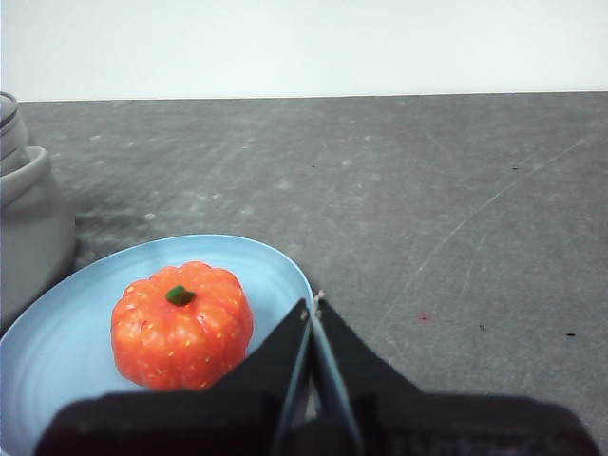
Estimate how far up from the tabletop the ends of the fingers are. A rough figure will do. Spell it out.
One hundred twenty-four millimetres.
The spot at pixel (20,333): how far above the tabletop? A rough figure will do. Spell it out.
Twenty-two millimetres.
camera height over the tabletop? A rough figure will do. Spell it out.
Two hundred eighteen millimetres.
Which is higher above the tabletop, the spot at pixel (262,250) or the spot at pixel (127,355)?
The spot at pixel (127,355).
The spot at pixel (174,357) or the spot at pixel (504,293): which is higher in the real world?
The spot at pixel (174,357).
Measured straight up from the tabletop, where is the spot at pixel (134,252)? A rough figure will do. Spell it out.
Twenty-three millimetres.
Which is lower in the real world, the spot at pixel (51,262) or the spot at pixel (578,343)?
The spot at pixel (578,343).
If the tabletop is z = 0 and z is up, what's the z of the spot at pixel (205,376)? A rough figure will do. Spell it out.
Twenty-nine millimetres.
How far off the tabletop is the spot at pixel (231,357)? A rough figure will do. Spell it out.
Thirty-one millimetres.
